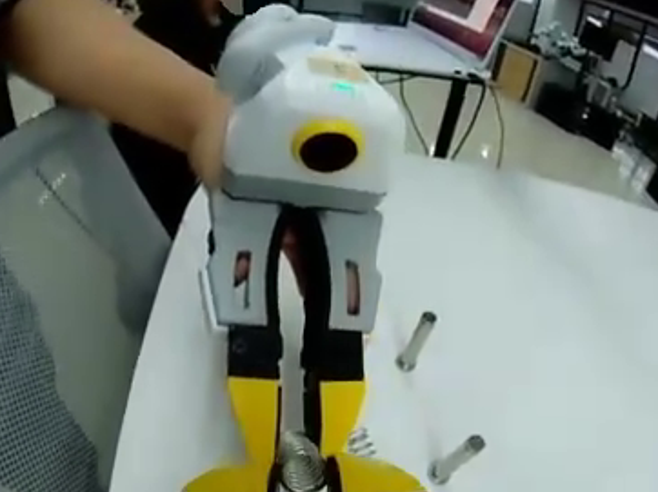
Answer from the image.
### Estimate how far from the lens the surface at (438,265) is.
39.2 centimetres

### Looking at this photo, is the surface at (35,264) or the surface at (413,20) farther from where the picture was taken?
the surface at (413,20)

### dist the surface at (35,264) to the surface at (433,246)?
38.0 centimetres

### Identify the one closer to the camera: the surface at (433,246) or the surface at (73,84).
the surface at (73,84)

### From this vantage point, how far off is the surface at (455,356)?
30.1 centimetres

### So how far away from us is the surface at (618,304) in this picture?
40.0 centimetres

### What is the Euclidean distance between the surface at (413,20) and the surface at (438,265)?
64.7 centimetres

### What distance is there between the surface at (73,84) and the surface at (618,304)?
61.3 centimetres

